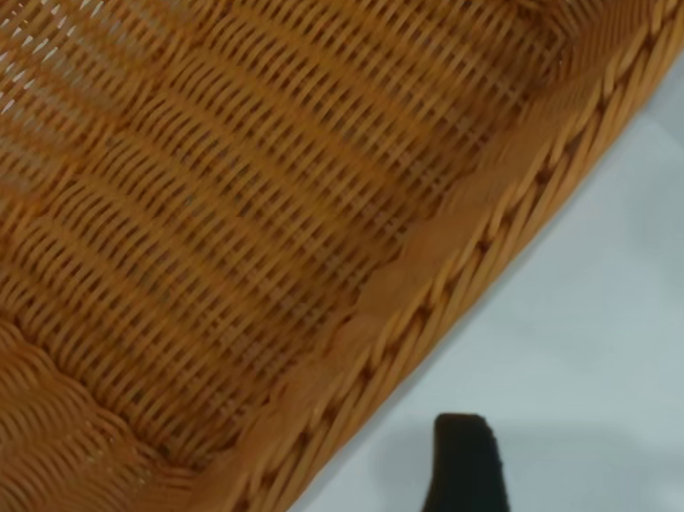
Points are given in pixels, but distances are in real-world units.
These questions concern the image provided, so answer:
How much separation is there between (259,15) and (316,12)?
23 mm

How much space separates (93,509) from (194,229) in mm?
112

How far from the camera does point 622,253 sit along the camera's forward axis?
0.317 meters

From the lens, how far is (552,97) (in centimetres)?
30.0

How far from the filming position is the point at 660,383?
306 millimetres

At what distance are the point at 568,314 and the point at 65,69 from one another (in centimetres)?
21.3

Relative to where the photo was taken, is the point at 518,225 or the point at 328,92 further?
the point at 328,92

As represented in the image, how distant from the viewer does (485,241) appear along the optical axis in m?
0.235

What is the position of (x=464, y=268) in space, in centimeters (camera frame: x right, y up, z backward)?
(3.5, -0.4, -23.3)

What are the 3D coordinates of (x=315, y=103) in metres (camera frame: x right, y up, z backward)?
(-0.011, 0.060, -0.329)

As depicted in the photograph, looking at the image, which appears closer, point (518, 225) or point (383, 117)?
point (518, 225)

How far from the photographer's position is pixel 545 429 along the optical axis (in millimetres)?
308

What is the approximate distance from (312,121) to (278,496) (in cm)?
15.9

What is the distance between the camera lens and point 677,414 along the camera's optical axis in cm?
30.3

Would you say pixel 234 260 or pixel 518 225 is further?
pixel 234 260

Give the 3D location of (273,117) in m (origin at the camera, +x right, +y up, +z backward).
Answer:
(-0.027, 0.055, -0.330)

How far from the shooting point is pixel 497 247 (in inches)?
9.17

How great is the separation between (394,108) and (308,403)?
0.451 feet

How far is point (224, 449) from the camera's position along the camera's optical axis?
1.000 feet

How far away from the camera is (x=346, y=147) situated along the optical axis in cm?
32.4

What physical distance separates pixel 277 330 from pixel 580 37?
0.522 feet
